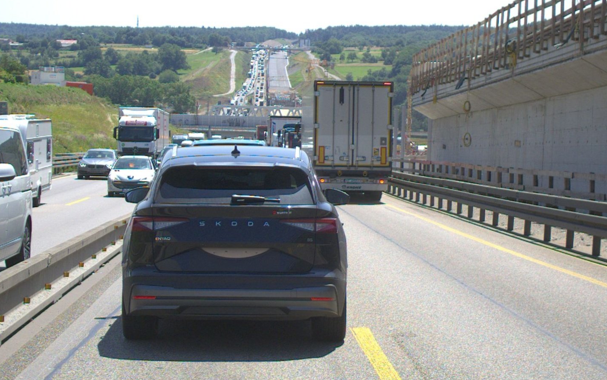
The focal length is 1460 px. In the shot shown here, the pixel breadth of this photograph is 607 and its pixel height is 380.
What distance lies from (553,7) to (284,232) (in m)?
32.8

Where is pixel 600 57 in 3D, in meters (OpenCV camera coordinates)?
(7.47, -3.31, 36.90)

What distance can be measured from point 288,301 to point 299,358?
0.62m

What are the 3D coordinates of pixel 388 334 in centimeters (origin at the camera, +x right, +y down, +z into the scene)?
(74, 125, 1277)

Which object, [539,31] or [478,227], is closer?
[478,227]

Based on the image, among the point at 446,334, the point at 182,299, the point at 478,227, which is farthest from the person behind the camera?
the point at 478,227

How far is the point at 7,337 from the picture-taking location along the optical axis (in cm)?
1120

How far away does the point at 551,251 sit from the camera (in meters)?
25.1

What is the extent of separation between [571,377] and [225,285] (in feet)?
8.46

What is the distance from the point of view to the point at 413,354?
453 inches

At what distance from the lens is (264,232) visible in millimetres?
10794

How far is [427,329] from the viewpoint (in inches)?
518

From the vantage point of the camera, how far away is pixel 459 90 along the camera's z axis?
6304 centimetres

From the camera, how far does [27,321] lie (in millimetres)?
12283

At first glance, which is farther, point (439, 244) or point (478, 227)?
point (478, 227)

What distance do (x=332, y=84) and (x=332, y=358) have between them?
36.7 meters

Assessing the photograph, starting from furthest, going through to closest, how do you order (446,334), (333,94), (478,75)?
(478,75), (333,94), (446,334)

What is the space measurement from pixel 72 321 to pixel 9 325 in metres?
1.69

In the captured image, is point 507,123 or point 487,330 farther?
point 507,123

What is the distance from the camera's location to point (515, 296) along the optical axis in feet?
53.8

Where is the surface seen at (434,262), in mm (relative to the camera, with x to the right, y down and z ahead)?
(1927, 1061, 21542)

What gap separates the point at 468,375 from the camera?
10443mm

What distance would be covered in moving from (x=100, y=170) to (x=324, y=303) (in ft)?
197
